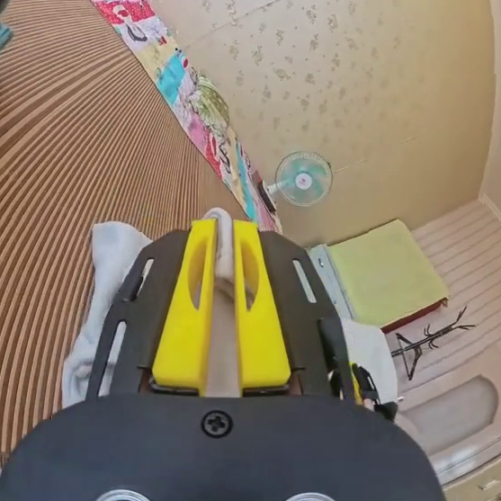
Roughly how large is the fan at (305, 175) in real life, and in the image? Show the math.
True span ≈ 42.4 cm
Edges: (288, 202), (319, 155)
Apparent span = √((319 − 288)² + (202 − 155)²) = 56 px
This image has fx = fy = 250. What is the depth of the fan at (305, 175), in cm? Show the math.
Distance from the camera = focal length × true span / apparent span = 250 × 42.4 / 56 = 189.3 cm
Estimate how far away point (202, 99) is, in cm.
130.5
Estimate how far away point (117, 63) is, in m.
0.58
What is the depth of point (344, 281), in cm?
262.7
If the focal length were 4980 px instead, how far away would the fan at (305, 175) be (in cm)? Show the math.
Distance from the camera = focal length × true span / apparent span = 4980 × 42.4 / 56 = 3770.6 cm
